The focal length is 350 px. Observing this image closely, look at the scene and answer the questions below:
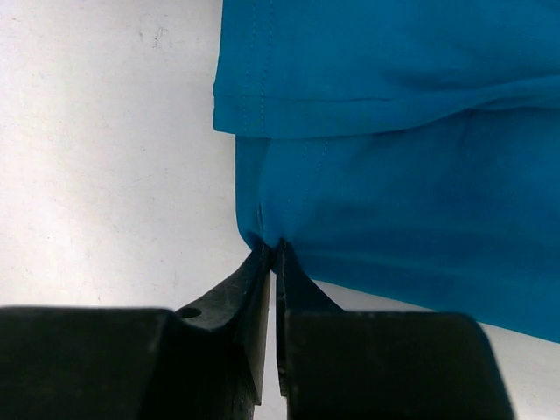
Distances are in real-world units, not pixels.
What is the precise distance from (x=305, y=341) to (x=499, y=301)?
0.122 metres

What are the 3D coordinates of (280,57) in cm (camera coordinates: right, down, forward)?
(-0.2, -5.4, 12.3)

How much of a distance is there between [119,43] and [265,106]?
7.2 centimetres

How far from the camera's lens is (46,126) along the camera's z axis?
16.6 centimetres

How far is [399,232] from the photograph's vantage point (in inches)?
5.05

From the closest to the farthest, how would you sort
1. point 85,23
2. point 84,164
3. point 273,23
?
point 273,23 → point 85,23 → point 84,164

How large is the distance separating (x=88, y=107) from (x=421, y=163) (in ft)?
0.479

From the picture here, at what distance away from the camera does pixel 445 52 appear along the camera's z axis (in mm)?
109

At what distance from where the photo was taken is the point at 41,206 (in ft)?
0.596

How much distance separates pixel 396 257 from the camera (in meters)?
0.132

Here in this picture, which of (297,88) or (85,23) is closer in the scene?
(297,88)

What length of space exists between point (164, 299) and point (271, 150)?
10.0 cm

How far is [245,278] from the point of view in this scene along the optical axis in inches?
3.99

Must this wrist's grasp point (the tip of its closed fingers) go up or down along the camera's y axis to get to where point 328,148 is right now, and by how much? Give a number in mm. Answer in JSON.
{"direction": "up", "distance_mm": 41}

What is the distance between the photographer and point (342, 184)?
129 millimetres

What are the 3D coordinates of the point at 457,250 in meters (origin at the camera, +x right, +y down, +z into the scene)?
(0.062, 0.015, 0.124)

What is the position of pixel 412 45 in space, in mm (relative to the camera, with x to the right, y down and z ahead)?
(41, -53, 110)

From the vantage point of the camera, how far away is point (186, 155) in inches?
5.92

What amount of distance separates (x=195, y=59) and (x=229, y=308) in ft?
0.339

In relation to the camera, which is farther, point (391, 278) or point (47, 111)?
point (47, 111)

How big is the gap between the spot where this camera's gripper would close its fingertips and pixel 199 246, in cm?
3.9

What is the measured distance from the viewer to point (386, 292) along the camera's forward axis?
0.456 feet

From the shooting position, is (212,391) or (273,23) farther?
(273,23)

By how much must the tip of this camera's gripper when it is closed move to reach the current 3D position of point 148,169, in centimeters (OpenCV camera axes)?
(-5.9, -3.6, 0.8)

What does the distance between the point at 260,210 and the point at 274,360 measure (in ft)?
0.320

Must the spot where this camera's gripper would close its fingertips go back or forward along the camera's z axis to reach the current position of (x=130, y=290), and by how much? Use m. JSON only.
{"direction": "forward", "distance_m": 0.033}

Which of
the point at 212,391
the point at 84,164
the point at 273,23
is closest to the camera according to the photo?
the point at 212,391
